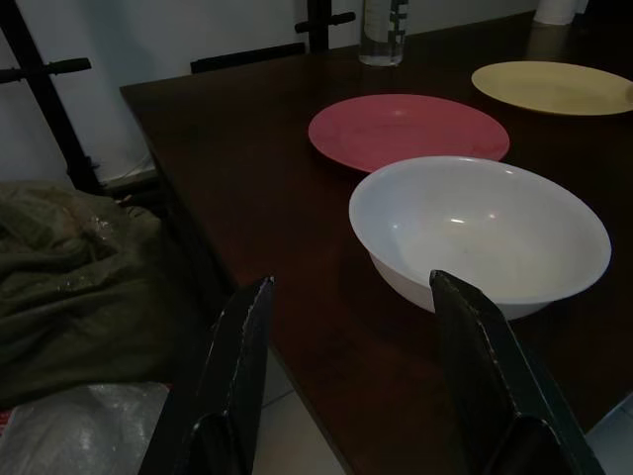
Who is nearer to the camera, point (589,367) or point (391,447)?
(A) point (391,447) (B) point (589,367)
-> A
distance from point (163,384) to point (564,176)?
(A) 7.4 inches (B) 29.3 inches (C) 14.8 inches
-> B
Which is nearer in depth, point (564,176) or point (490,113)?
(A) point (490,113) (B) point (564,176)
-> B
